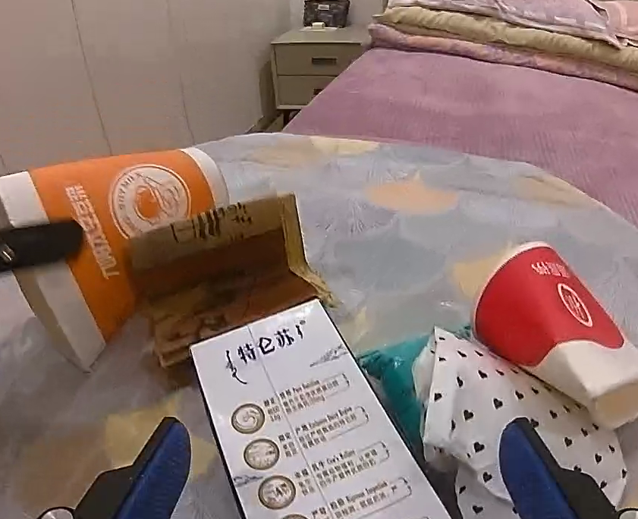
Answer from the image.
> How far into the scene is the round tabletop @ x=503, y=209, counting from the camera?
10.9 in.
> What's the depth to the wide bed @ x=617, y=171?
28.1 in.
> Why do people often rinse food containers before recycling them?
Rinsing removes leftover food that could cause smells, attract pests or spoil other recyclables.
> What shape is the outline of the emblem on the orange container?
The emblem on the orange container is outlined by a circle.
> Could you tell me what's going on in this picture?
A gripper is held over a covered table littered with empty-looking packaging, including a red and white cup, an orange and white container, a cardboard piece and a printed white box, with a bed and nightstand behind.
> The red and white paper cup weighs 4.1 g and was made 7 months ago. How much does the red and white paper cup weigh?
4.1 g
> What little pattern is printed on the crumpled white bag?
small black hearts
> The point at x=577, y=515 and the two-drawer nightstand @ x=309, y=64: which of them is farther from the lens?
The two-drawer nightstand @ x=309, y=64.
